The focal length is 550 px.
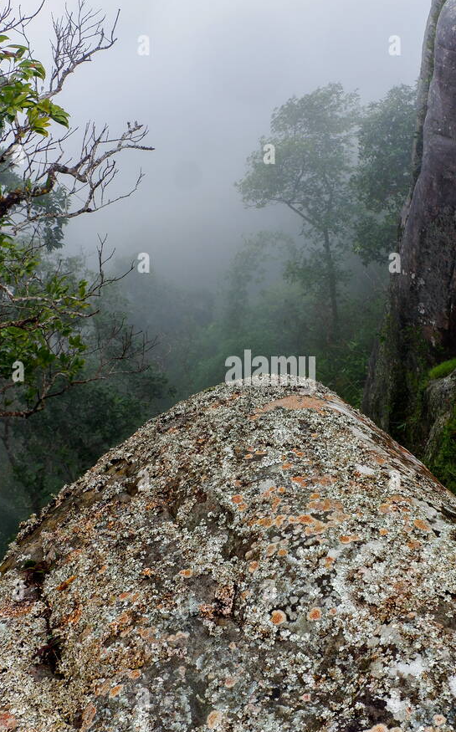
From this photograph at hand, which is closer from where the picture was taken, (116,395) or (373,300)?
(116,395)

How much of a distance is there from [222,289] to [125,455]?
6144 cm

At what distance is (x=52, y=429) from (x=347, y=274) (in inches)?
951

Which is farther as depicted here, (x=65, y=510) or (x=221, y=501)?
(x=65, y=510)

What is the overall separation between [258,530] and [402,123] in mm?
31526

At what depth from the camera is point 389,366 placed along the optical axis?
19001mm

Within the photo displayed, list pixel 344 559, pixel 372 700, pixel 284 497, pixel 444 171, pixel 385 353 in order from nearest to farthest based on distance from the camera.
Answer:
pixel 372 700 < pixel 344 559 < pixel 284 497 < pixel 444 171 < pixel 385 353

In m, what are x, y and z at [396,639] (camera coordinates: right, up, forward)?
(0.84, -1.37, 2.56)

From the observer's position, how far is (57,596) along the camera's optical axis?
363 cm

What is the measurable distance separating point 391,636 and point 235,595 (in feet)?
3.05

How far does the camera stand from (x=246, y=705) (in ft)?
8.44

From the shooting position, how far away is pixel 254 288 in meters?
73.4

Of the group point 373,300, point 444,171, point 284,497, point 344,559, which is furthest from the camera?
point 373,300

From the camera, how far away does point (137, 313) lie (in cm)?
5762

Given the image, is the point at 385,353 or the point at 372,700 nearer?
the point at 372,700

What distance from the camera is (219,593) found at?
10.3 feet

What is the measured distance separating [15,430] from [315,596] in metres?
22.9

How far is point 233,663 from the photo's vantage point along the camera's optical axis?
9.09ft

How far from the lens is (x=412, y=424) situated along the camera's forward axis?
15.3 m

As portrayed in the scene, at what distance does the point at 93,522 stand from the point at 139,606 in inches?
42.6

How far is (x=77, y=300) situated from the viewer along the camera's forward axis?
21.1 ft

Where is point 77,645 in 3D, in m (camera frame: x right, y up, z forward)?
(-0.89, -1.66, 3.17)

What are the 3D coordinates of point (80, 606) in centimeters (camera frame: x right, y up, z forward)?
(-93, -153, 341)
